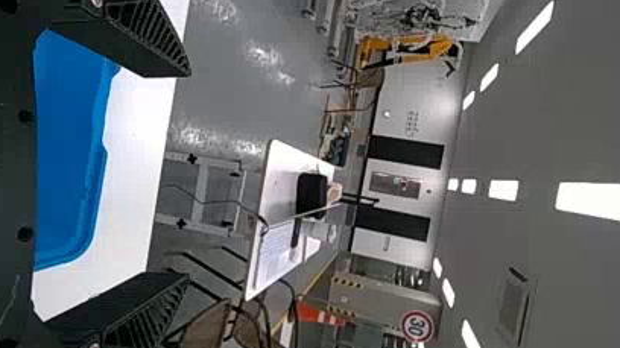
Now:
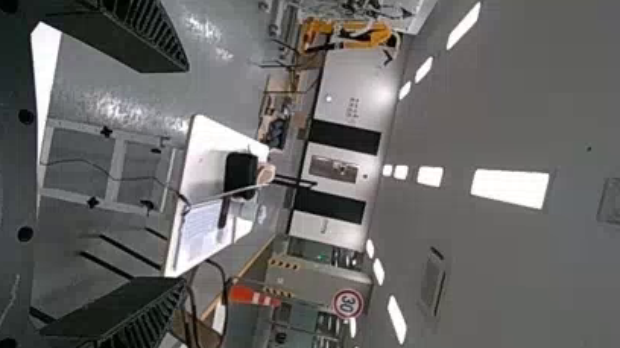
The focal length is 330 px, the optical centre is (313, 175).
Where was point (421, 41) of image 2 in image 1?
[484, 49]
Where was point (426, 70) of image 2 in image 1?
[491, 78]
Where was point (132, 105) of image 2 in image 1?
[209, 132]
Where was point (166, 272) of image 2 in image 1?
[247, 291]
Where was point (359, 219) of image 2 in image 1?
[424, 236]
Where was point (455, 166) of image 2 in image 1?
[533, 179]
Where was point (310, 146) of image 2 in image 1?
[370, 162]
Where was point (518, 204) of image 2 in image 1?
[619, 220]
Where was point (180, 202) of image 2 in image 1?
[259, 224]
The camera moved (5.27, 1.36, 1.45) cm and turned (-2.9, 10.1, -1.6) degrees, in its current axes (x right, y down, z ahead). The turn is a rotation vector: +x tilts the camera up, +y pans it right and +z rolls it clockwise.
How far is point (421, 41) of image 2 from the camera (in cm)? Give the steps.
Same point in image 1: (484, 49)
Lens distortion: small
Corrected for the turn = (484, 49) rotated by (2.9, -10.1, 1.6) degrees = (422, 43)
Parallax in y = 43 - 41 = 2 px, too small to triangulate
Depth ≈ 837.9 cm
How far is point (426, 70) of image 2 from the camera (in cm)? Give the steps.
Same point in image 1: (491, 78)
Lens distortion: small
Corrected for the turn = (491, 78) rotated by (2.9, -10.1, 1.6) degrees = (426, 72)
Parallax in y = 72 - 70 = 2 px, too small to triangulate
Depth ≈ 720.7 cm
